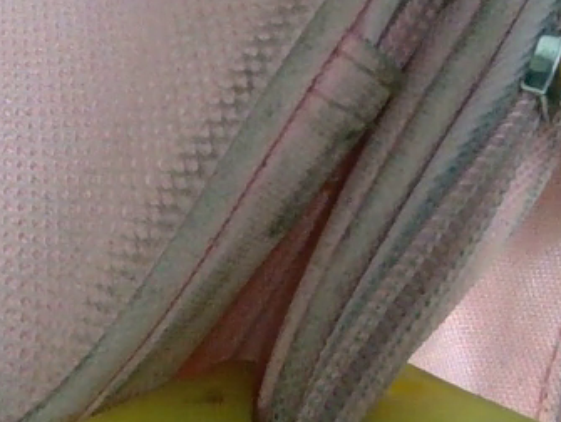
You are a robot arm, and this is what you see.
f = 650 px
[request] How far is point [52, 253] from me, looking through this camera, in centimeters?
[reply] 8.4 centimeters
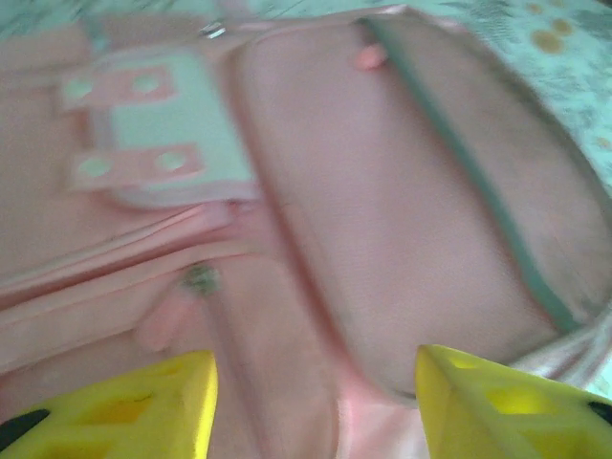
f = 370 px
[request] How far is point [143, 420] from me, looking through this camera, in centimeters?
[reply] 6.2 centimeters
